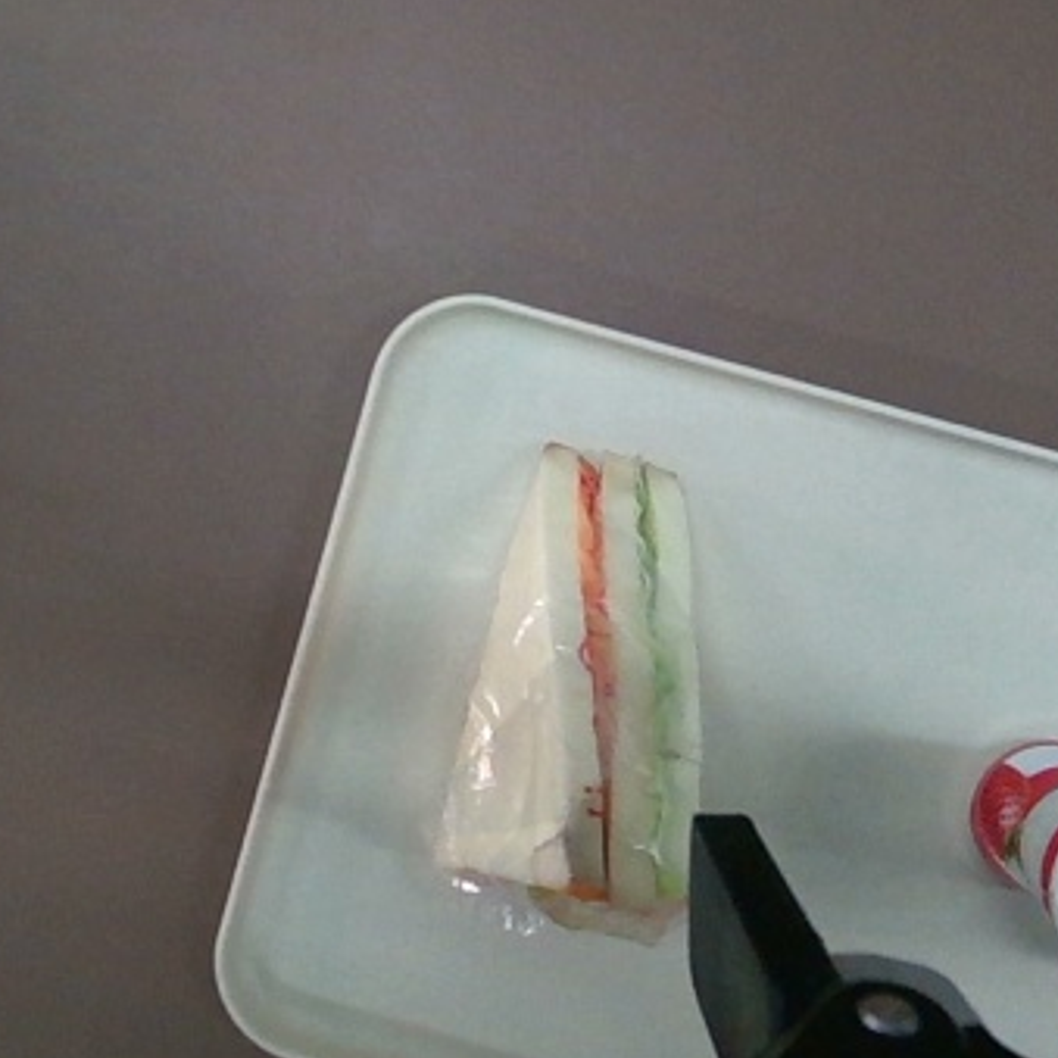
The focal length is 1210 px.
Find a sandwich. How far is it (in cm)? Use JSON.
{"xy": [569, 809], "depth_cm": 30.8}
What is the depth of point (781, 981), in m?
0.111
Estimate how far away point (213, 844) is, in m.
0.419
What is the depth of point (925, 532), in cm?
40.3
